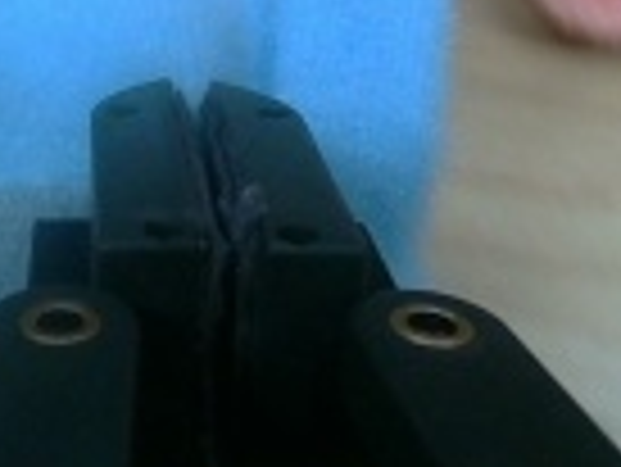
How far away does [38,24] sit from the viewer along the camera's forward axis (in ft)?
0.50

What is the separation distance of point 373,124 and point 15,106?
5.4 centimetres

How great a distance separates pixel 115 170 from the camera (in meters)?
0.09

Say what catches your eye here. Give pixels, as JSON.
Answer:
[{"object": "fuzzy light-blue glove", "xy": [106, 11]}]

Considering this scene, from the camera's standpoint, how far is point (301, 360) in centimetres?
7.9

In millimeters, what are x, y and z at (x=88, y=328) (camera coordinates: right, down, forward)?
(-16, 7, 71)

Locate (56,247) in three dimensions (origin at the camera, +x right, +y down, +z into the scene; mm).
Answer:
(-22, 1, 84)

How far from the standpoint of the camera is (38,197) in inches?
5.48

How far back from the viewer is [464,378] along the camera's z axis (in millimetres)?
70

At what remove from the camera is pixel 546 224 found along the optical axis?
0.19m

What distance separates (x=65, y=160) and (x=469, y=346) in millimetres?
83

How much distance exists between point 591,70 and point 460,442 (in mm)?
161

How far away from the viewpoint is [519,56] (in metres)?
0.21

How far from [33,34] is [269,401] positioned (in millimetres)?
94

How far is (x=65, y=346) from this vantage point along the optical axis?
6.8cm
